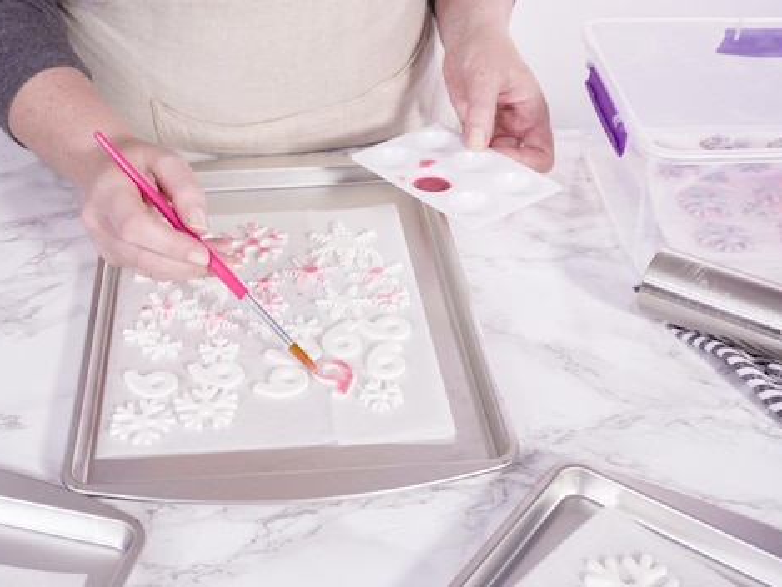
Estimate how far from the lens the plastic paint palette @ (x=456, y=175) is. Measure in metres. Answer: 0.880
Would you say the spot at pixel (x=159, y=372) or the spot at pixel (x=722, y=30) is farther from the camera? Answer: spot at pixel (x=722, y=30)
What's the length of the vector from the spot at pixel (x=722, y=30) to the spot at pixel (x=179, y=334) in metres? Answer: 0.386
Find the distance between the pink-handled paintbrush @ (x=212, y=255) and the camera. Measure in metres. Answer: 0.823
